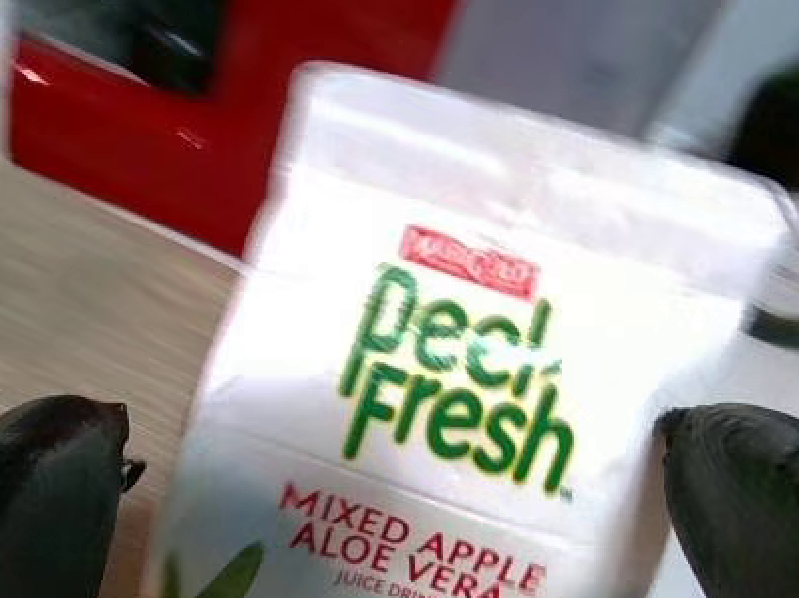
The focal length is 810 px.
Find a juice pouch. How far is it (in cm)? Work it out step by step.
Location: (400, 567)
Edges: (199, 389), (662, 538)
Size in the image = √((662 - 199)² + (538 - 389)²) = 486 px
Real size ≈ 6.5 cm
Depth = focal length × real size / size in the image = 810 × 6.5 / 486 = 10.8 cm
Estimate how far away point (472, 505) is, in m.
0.106
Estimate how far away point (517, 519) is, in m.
0.106
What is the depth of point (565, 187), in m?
0.106
